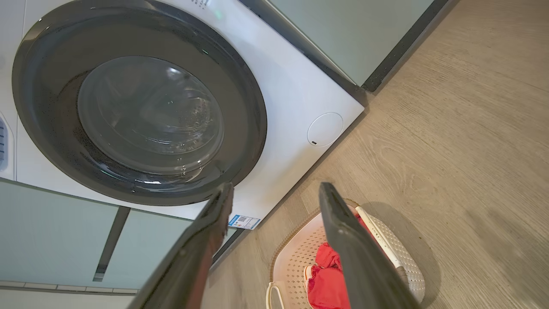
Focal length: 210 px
<question>How far does the camera sit from pixel (107, 209)? (Unit: metres) Digits only.</question>
<answer>0.603</answer>
<question>Depth difference? pixel (396, 97) vs. pixel (195, 11). (Unit: metres) Digits only.</question>
<answer>0.205</answer>
<question>Distance of pixel (369, 244) from the lens? (Unit: metres) Digits only.</question>
<answer>0.073</answer>
<question>I want the one farther from the camera, pixel (253, 183) or pixel (246, 230).</question>
<answer>pixel (246, 230)</answer>
<question>Let me know the depth of pixel (288, 140). (Unit: metres) Digits only.</question>
<answer>0.604</answer>
<question>How far do you reckon pixel (253, 183) is from pixel (369, 244)? (Unit: metres) Digits only.</question>
<answer>0.616</answer>
